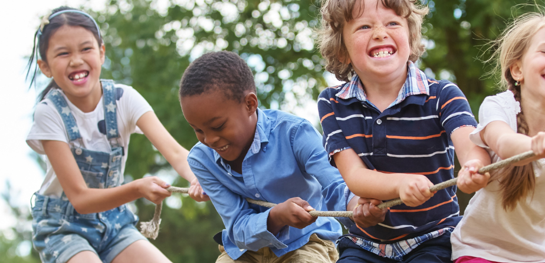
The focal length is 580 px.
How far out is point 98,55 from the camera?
3.46 m

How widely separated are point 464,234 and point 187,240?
50.0ft

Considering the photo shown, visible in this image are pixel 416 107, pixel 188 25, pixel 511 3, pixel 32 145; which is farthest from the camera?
pixel 188 25

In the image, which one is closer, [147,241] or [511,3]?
[147,241]

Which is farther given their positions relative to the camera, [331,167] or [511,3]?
[511,3]

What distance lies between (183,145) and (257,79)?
4.26 ft

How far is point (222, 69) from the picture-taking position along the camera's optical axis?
2465 millimetres

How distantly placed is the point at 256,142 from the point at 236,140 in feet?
0.36

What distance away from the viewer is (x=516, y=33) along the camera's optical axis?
2.16m

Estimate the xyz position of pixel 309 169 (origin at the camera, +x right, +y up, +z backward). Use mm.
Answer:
(161, -163, -2465)

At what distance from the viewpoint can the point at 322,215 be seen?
2222 millimetres

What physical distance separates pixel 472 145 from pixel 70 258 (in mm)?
2246

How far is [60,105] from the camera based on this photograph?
3.35 metres

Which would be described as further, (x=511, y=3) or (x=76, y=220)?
(x=511, y=3)

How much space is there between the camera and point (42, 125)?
10.7ft

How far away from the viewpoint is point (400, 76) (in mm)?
2311

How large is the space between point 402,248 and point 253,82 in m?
0.96

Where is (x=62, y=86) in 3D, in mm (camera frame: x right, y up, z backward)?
(-1223, 263, -3368)

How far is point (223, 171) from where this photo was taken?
2.65 meters

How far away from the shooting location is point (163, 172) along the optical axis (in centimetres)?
1432

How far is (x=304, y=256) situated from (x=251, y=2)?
5.28 meters

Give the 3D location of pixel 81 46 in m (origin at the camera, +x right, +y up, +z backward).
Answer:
(-1.12, 0.50, -3.39)

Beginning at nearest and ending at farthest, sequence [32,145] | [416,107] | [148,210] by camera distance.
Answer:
1. [416,107]
2. [32,145]
3. [148,210]
